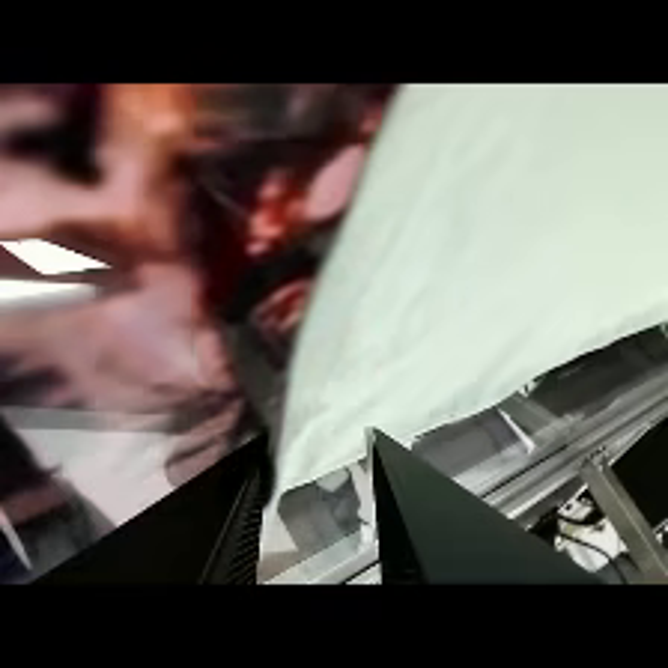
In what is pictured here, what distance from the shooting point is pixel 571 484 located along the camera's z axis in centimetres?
56.1

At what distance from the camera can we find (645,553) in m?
0.538

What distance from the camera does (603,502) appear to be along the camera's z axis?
56.9 cm

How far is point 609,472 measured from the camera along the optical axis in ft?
1.869

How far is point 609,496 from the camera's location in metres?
0.565

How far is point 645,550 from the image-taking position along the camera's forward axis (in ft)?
1.764
